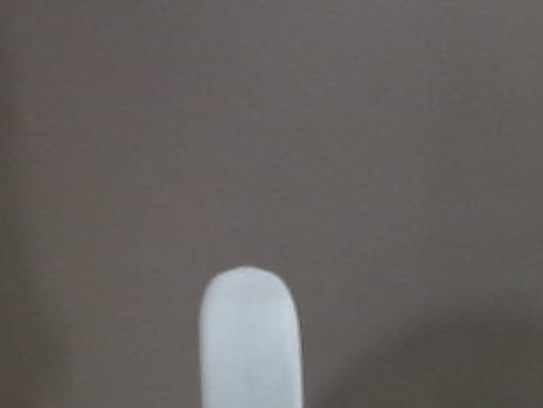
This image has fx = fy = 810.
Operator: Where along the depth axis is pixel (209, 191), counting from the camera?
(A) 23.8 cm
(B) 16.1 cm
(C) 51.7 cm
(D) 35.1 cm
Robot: A
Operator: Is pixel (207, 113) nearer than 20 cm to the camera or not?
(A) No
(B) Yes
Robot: A
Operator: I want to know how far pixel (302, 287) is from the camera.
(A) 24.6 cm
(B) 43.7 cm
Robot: A
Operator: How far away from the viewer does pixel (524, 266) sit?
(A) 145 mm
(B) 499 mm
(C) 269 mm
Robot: C
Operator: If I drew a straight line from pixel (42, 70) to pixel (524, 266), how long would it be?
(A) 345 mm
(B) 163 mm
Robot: B
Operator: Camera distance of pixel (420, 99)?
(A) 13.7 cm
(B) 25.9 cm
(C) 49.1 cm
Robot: B
